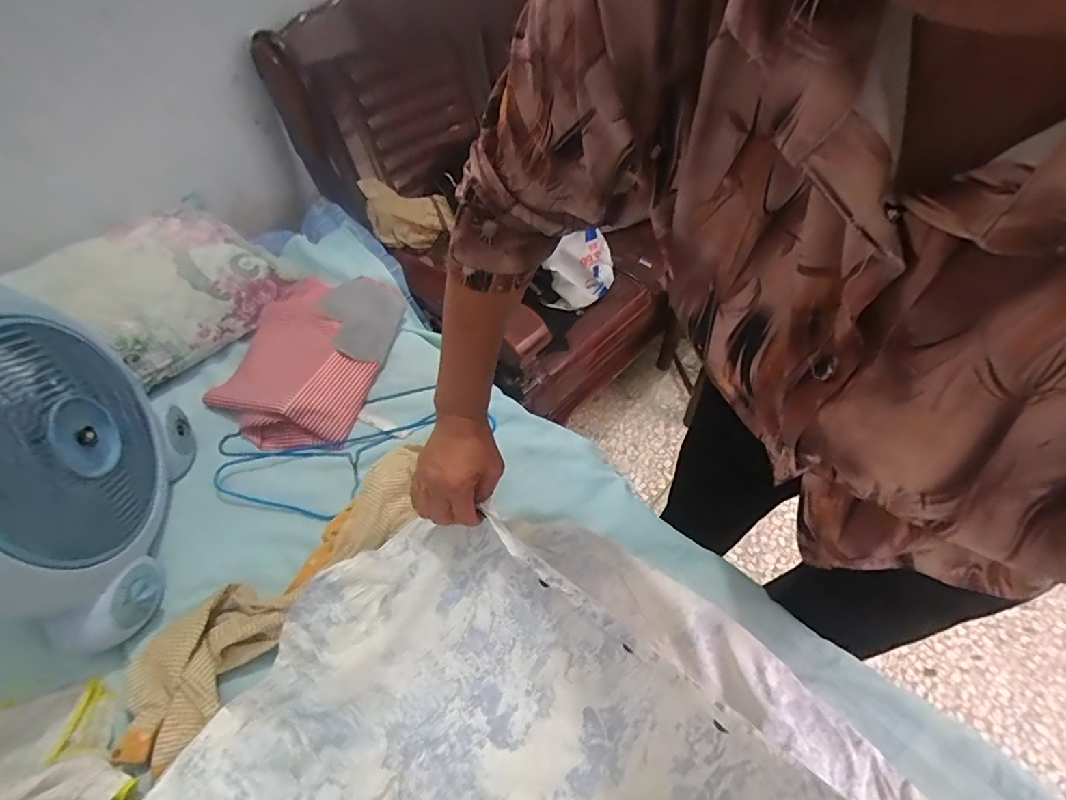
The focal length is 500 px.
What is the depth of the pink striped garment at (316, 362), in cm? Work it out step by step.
Edge pixels: (375, 279), (260, 448)
True size: about 35.0 cm
Size in the image = sqrt((375 - 260)^2 + (448 - 279)^2) = 204 px
Distance = focal length * true size / size in the image = 500 * 35.0 / 204 = 85.8 cm
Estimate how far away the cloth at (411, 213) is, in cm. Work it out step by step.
Edge pixels: (359, 189), (453, 213)
True size: about 22.8 cm
Size in the image = sqrt((453 - 359)^2 + (213 - 189)^2) = 97 px
Distance = focal length * true size / size in the image = 500 * 22.8 / 97 = 117.5 cm
